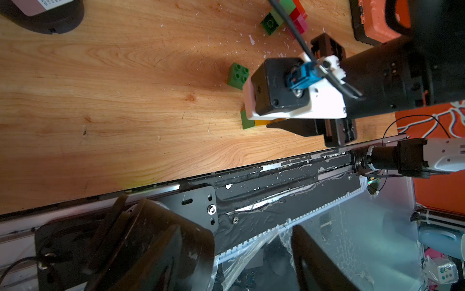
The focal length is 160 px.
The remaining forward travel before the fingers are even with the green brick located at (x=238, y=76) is 23.3 centimeters.
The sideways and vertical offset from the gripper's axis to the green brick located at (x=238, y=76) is 0.5 centimeters to the right and 5.5 centimeters up.
